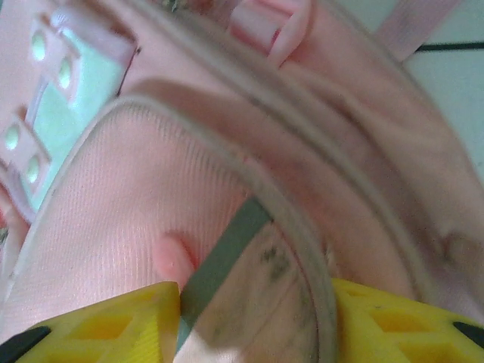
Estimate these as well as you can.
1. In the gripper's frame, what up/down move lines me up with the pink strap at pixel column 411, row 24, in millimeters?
Up: 79 mm.
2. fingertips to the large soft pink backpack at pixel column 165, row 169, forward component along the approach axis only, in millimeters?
32 mm.
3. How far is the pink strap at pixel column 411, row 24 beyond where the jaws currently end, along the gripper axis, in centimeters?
11.5 cm.
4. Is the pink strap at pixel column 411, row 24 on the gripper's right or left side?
Right.
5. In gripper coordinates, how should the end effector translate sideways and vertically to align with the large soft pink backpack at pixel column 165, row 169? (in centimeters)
Left: 3.0 cm / up: 2.9 cm.
